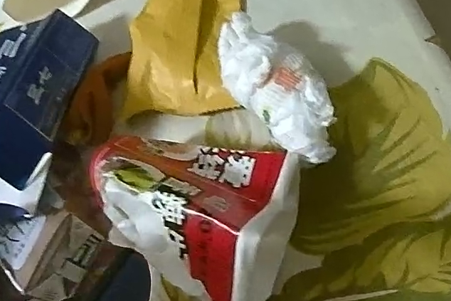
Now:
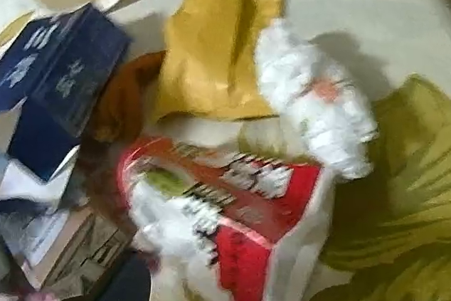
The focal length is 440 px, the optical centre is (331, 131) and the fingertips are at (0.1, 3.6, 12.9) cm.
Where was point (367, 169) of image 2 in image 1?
[330, 153]
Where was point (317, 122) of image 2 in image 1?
[278, 110]
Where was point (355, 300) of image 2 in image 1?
[327, 283]
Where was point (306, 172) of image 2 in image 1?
[270, 160]
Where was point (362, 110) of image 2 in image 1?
[321, 96]
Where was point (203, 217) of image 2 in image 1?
[171, 210]
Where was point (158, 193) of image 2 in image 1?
[128, 189]
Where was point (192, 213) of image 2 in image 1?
[161, 206]
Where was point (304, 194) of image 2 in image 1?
[270, 181]
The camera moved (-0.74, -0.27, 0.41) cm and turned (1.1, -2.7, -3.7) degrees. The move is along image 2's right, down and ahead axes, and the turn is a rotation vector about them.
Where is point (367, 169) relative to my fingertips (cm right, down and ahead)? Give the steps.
In image 1: (330, 153)
Lens distortion: small
With the camera's turn undone = (330, 153) rotated by (-1.1, 2.7, 3.7) degrees = (349, 162)
Disparity in x = 349 − 367 = -18 px
Pixels from centre = 349 − 331 = 18 px
Depth = (focal length × move right − pixels from centre × move ahead) / disparity = (440 × (-0.74) − 18 × 0.41) / (-18) = (-325.6 − 7.38) / (-18) = -332.98 / (-18) = 18.5 cm
Right of the camera = (x − centre x) × depth / focal length = (367 − 331) × 18.5 / 440 = 1.5 cm
Down from the camera = (y − centre y) × depth / focal length = (169 − 131) × 18.5 / 440 = 1.6 cm
Offset = (right, down, depth) − fingertips = (1.5, 1.6, 18.5) − (0.1, 3.6, 12.9) = (1.4, -2.0, 5.6) cm
Between the fingers? no
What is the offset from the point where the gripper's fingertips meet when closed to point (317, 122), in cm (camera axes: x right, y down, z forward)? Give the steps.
In image 1: (278, 110)
Lens distortion: small
With the camera's turn undone = (278, 110) rotated by (-1.1, 2.7, 3.7) degrees = (300, 116)
Disparity in x = 300 − 317 = -17 px
Pixels from centre = 300 − 331 = -31 px
Depth = (focal length × move right − pixels from centre × move ahead) / disparity = (440 × (-0.74) − (-31) × 0.41) / (-17) = (-325.6 − (-12.71)) / (-17) = -312.89 / (-17) = 18.4 cm
Right of the camera = (x − centre x) × depth / focal length = (317 − 331) × 18.4 / 440 = -0.6 cm
Down from the camera = (y − centre y) × depth / focal length = (122 − 131) × 18.4 / 440 = -0.4 cm
Offset = (right, down, depth) − fingertips = (-0.6, -0.4, 18.4) − (0.1, 3.6, 12.9) = (-0.7, -4.0, 5.5) cm
Between the fingers? no
